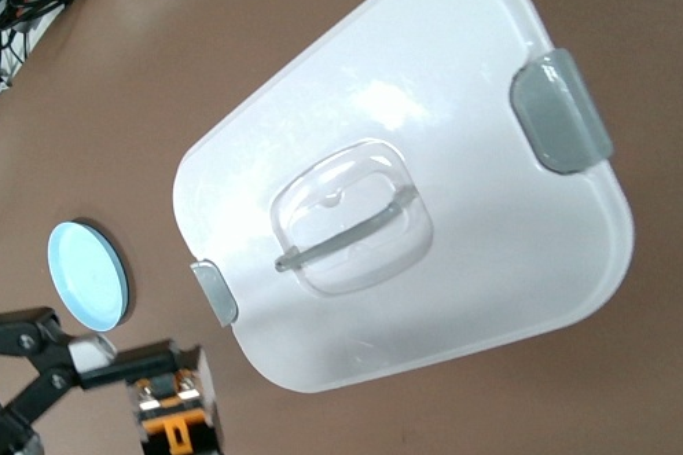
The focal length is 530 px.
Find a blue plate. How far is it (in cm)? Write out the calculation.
Location: (88, 272)
Opposite edges: (62, 223), (114, 326)
Size in pixels = √((114 - 62)² + (326 - 223)²) = 115 px
Actual size ≈ 18.2 cm
Distance from the camera = focal length · actual size / size in pixels = 530 · 18.2 / 115 = 83.9 cm
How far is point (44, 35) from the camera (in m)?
0.740
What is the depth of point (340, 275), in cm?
40.8
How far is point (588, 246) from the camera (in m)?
0.304
